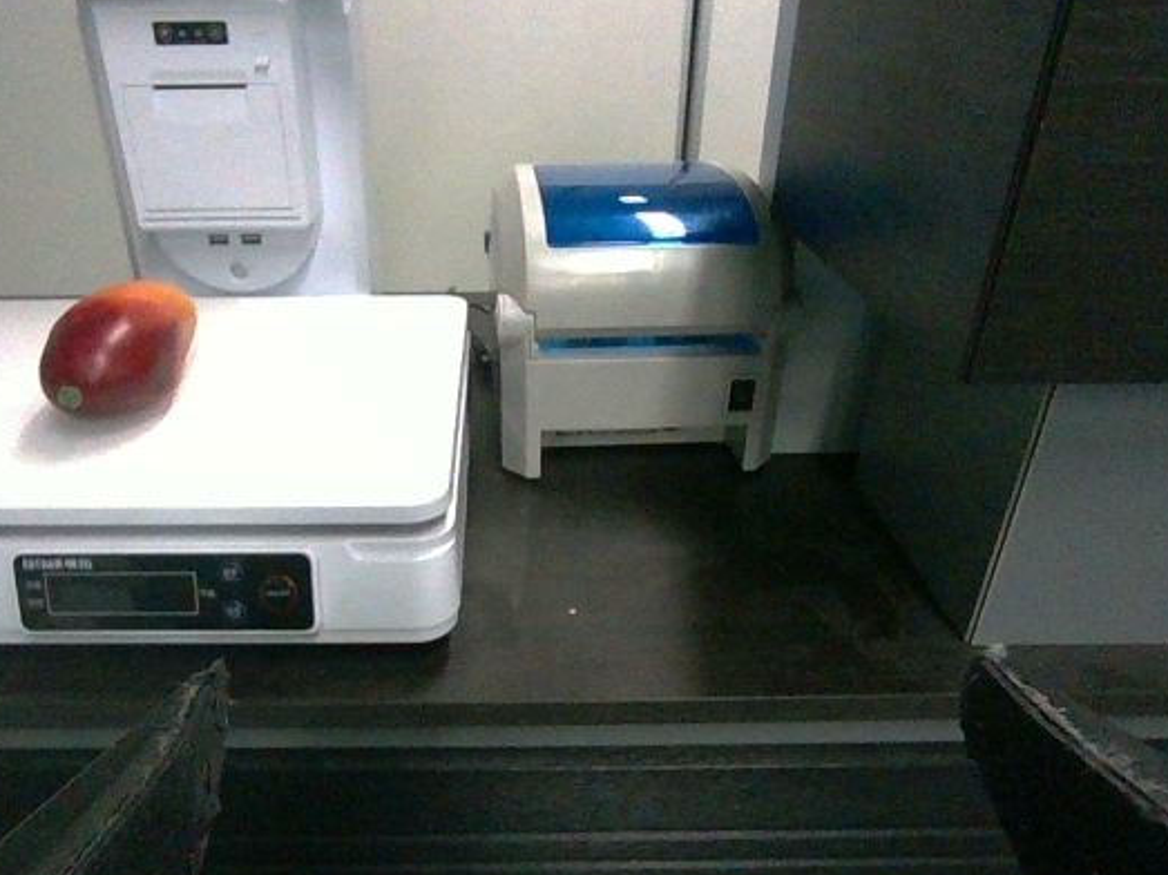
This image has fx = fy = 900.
Looking at the mango at (117, 349) and the dark cabinet at (977, 206), what sits nearer the lens is the dark cabinet.
Side to side, the width of the mango at (117, 349) is about 68 millimeters.
